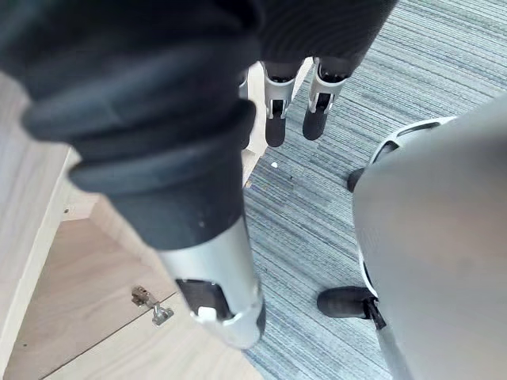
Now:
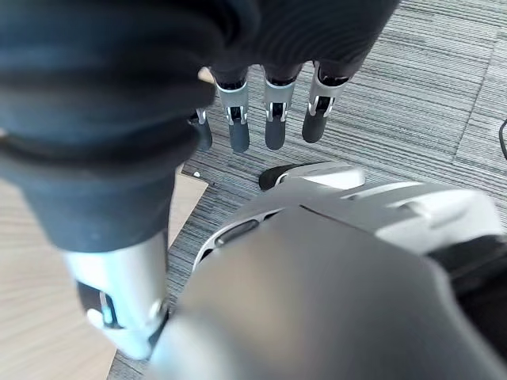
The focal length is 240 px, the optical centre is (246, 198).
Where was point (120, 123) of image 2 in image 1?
on the gripper
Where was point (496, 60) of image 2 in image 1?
out of view
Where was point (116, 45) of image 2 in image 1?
on the gripper
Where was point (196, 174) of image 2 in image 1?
[274, 164]
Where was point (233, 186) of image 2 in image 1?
[312, 183]
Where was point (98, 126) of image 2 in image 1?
on the gripper
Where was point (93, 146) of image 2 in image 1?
on the gripper
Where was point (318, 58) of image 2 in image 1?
on the gripper
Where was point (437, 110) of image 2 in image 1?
out of view
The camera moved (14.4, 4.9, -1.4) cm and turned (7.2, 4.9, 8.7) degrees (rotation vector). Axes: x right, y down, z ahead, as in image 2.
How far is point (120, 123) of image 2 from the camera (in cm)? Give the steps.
Match in image 1: it moves with the camera, so can't triangulate
Depth by eye: about 3.7 cm
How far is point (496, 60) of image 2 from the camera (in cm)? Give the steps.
Match in image 1: out of view, so can't triangulate
Depth by eye: about 49.5 cm
